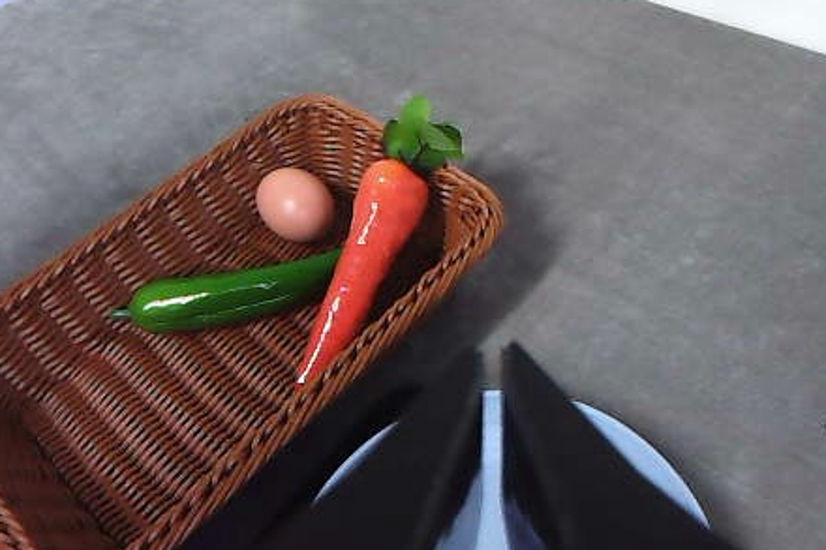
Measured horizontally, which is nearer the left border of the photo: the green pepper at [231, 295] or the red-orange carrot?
the green pepper
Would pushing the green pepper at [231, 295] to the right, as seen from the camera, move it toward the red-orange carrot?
yes
